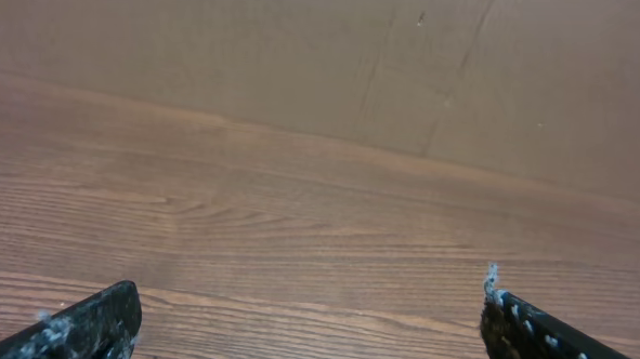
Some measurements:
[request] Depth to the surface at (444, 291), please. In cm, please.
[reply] 36.6 centimetres
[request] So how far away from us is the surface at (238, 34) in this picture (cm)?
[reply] 54.4 centimetres
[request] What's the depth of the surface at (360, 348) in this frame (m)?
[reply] 0.284 metres
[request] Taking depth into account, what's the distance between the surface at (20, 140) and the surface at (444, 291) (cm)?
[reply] 50.9 centimetres
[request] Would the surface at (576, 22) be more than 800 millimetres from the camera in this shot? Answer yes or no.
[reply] No
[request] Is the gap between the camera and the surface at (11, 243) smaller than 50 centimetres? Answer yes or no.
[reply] Yes
